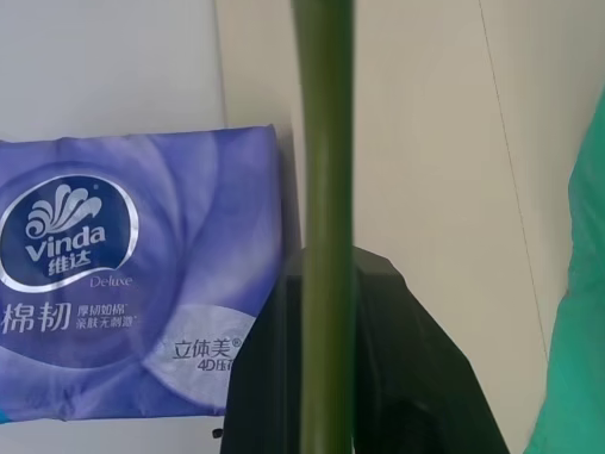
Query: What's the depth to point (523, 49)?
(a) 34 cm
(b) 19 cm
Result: b
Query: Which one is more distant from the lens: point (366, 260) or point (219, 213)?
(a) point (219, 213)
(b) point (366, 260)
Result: a
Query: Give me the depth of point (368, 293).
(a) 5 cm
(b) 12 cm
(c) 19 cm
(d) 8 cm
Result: d
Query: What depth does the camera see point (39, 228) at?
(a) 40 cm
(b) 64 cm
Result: a
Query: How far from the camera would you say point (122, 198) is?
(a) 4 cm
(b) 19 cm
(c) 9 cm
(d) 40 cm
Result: d
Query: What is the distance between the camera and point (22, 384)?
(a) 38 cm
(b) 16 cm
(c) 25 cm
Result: a
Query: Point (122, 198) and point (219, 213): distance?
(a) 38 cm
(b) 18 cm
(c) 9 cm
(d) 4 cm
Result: c
